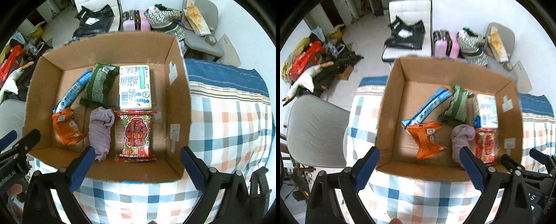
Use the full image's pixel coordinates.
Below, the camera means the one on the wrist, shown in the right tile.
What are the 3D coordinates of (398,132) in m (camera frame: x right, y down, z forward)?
(-0.058, 0.043, 0.290)

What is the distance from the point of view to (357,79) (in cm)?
126.3

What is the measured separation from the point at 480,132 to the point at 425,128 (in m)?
0.155

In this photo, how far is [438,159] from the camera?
270 mm

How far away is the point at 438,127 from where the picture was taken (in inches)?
11.00

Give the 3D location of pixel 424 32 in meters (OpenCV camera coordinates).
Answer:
(0.054, -0.848, 0.812)

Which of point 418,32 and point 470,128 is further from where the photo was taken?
point 418,32

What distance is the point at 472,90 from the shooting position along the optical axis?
32.6cm

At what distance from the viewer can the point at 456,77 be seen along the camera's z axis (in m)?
0.280

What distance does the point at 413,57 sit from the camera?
233 mm

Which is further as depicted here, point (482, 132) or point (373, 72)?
point (373, 72)

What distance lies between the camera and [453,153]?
248 millimetres

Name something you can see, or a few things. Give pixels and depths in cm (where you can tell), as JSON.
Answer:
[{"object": "orange snack bag", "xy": [426, 139], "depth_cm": 25.9}, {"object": "grey chair", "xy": [314, 127]}, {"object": "lilac rolled cloth", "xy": [460, 139], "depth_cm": 24.8}]

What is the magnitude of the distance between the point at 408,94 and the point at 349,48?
7.710 ft

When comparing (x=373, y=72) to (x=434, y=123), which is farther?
(x=373, y=72)

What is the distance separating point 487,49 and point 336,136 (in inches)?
59.99

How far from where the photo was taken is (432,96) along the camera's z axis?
31.0 centimetres

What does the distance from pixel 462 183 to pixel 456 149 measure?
0.384 feet
